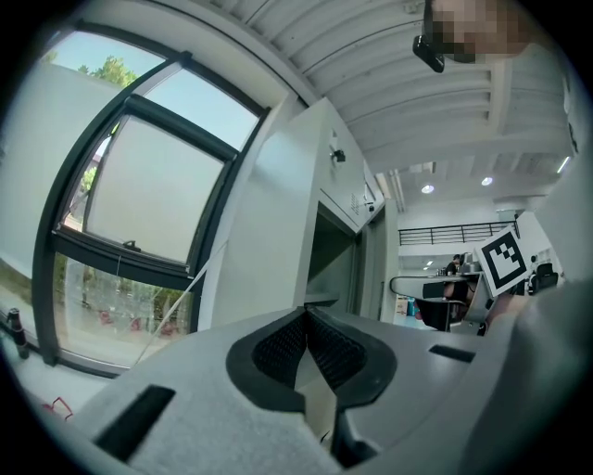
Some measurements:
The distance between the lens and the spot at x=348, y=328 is 7.0 cm.
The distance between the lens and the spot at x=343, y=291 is 46.1 cm.
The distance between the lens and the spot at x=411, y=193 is 470.1 cm.
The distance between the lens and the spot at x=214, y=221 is 71.5 cm.
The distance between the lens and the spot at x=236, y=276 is 39.0 cm.
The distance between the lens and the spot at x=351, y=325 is 7.4 cm.
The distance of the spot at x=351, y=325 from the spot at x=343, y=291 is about 42.6 cm.
